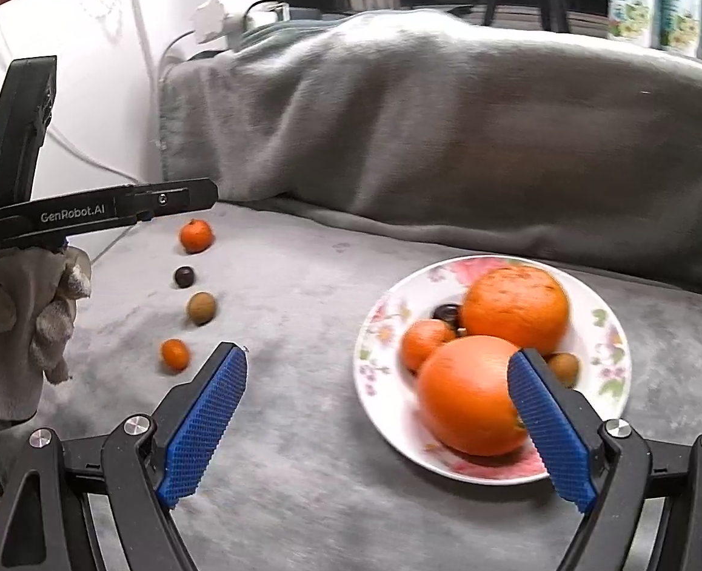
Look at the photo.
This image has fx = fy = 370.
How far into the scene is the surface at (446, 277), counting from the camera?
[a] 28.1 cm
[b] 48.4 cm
a
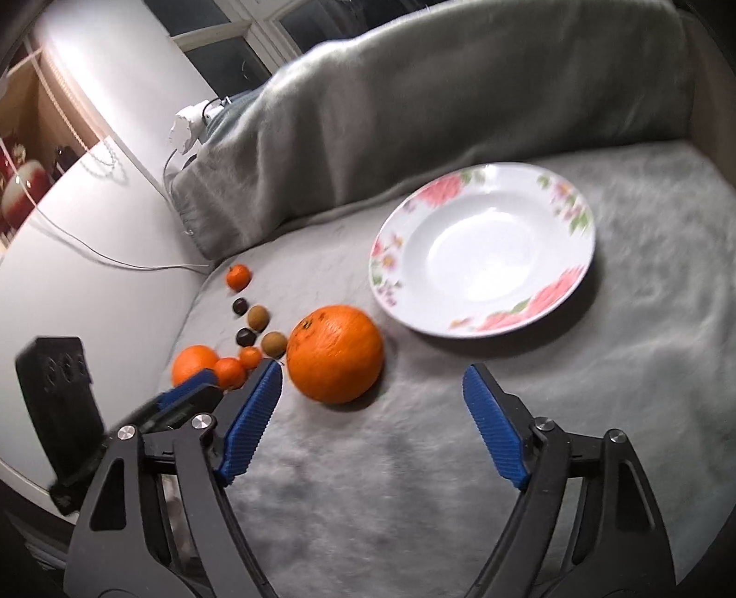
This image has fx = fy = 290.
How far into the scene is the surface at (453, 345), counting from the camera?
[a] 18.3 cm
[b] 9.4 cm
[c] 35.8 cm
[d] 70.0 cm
a
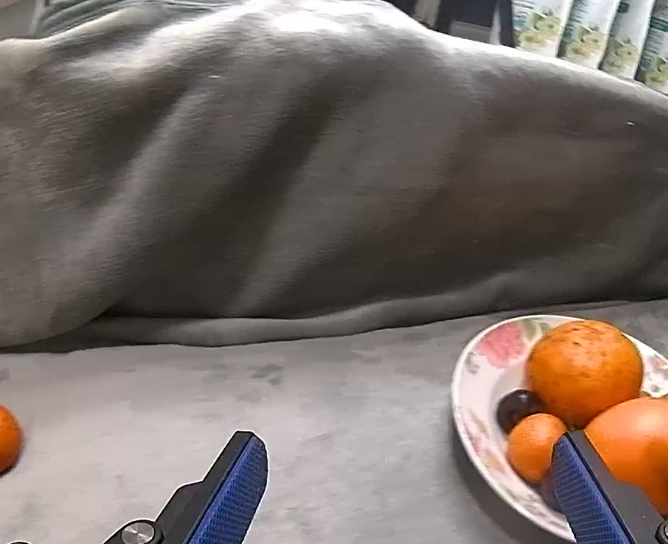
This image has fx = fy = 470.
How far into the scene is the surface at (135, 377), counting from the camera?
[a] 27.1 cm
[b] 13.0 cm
a
